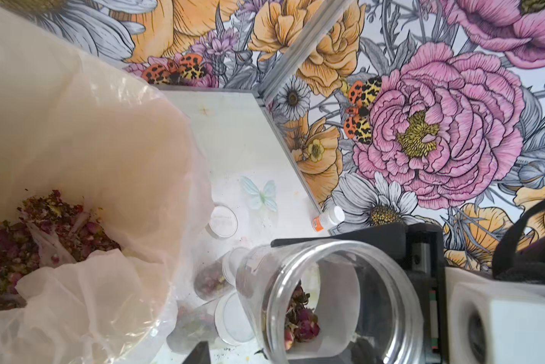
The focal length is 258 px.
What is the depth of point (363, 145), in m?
0.714
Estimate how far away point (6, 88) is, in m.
0.204
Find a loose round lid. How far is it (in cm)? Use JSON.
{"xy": [220, 221], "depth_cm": 51.9}
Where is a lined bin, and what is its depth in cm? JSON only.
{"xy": [92, 166], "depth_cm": 27.9}
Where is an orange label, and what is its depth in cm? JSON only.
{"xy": [318, 225], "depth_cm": 70.7}
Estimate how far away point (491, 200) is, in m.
0.575
